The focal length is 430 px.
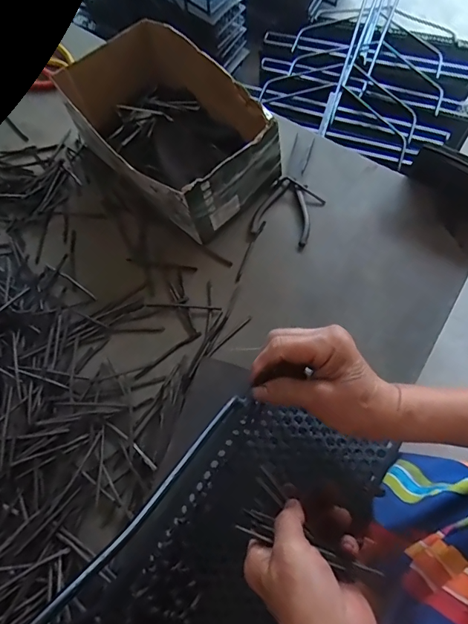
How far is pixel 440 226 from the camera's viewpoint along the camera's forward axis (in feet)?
1.98

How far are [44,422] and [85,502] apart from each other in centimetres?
10.5

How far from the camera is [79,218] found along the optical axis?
63.9 centimetres

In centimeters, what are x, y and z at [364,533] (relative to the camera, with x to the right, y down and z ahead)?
(12.9, 21.9, 42.9)

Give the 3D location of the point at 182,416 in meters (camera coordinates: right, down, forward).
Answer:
(-0.060, 0.122, 0.509)

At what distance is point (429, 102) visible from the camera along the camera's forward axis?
49.07 inches

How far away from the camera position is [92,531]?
463 millimetres

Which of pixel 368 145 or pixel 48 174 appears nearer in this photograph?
pixel 48 174

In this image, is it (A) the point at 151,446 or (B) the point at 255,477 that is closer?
(B) the point at 255,477

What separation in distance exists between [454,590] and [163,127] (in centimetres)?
65.0

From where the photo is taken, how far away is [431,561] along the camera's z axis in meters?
0.36

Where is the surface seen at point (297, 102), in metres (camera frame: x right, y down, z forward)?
(0.186, -0.614, 1.271)

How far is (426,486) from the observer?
1.588ft

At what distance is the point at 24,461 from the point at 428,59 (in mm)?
1520

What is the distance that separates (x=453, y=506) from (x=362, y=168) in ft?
1.52

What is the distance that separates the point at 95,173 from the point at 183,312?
287 millimetres

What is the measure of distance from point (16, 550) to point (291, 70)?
1.39 meters

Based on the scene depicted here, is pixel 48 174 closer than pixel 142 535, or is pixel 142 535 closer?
pixel 142 535

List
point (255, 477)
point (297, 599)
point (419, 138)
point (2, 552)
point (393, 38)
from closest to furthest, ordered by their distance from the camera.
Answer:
point (297, 599) < point (255, 477) < point (2, 552) < point (419, 138) < point (393, 38)

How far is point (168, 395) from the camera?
20.39 inches

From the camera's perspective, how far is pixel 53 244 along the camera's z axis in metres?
0.62

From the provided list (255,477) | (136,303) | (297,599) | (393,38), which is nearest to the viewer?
(297,599)

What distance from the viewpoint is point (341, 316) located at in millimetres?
566
